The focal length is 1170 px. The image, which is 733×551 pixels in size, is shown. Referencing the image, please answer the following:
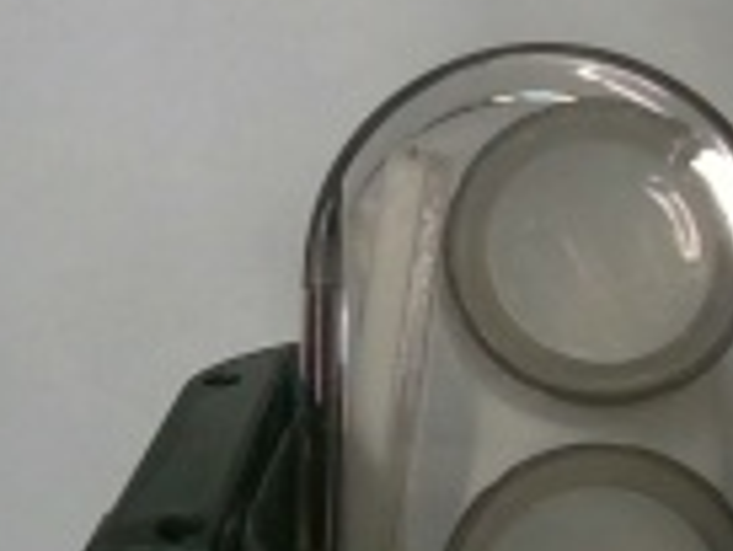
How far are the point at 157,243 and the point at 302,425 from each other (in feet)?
0.321

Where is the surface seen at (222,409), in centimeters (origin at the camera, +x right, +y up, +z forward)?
(-1.1, -1.0, 9.0)

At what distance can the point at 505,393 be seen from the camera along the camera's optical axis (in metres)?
0.082

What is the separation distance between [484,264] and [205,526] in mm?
26

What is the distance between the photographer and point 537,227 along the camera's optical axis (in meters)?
0.082

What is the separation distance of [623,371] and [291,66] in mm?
120

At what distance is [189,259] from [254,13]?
1.66 inches

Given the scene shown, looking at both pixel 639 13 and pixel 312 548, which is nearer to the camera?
pixel 312 548

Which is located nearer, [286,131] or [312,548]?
[312,548]

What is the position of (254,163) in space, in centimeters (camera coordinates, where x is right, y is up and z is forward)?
(-1.7, 1.7, 18.5)

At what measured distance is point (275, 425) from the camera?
0.297 ft

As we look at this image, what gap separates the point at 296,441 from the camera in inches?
3.52

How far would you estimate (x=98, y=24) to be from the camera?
0.640 feet

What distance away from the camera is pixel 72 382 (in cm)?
17.8

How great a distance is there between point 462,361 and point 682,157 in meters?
0.021

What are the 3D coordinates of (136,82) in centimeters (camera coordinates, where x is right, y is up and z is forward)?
(-3.6, 3.0, 19.1)

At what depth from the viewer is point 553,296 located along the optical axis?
8.1cm

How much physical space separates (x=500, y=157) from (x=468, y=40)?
0.357 ft

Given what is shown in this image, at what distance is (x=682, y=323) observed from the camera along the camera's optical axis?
8.1 centimetres

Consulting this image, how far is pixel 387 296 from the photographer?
3.34 inches
